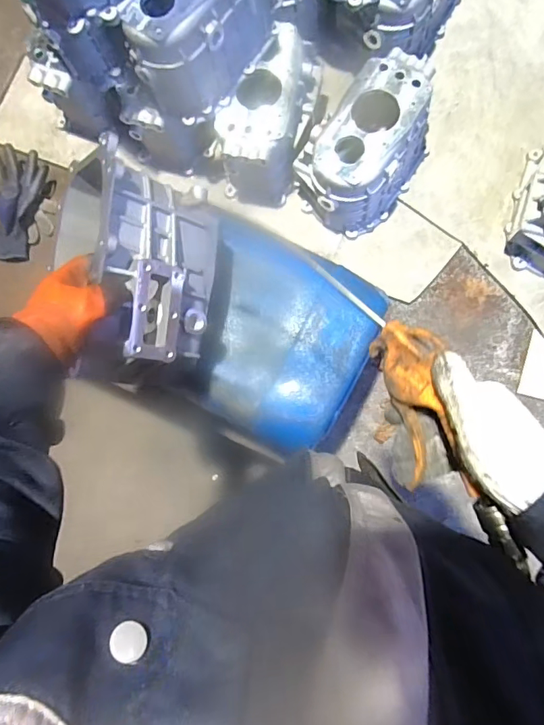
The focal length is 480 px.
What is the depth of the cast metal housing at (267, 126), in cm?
88.1
